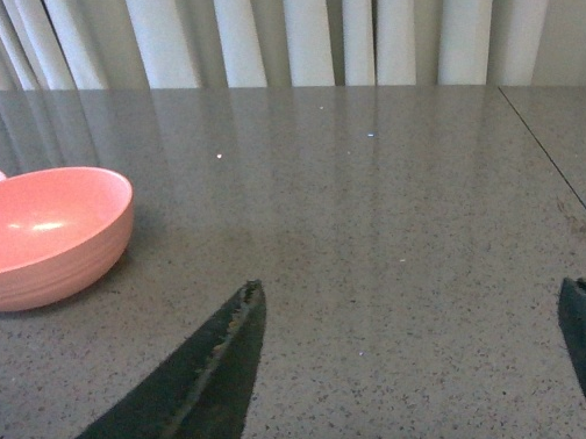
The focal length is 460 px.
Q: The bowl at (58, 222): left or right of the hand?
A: left
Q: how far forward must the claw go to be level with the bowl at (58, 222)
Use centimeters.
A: ~23.7 centimeters
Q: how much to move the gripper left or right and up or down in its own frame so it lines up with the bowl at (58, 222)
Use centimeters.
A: left by 25.8 centimeters, down by 14.6 centimeters
